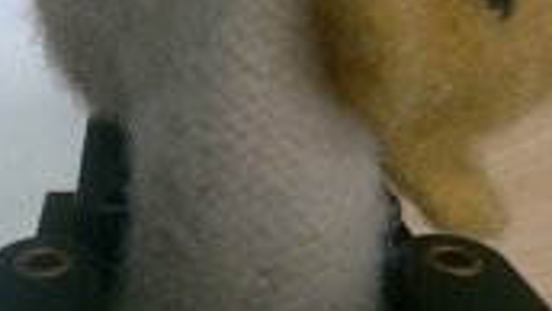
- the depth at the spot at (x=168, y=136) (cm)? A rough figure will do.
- Approx. 8 cm
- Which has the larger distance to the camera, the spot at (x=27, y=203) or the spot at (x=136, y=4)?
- The spot at (x=27, y=203)
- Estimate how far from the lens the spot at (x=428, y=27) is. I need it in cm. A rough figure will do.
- Approx. 7 cm
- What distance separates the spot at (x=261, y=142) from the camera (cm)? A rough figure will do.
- Approx. 7 cm
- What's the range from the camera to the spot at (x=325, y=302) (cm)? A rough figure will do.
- Approx. 7 cm
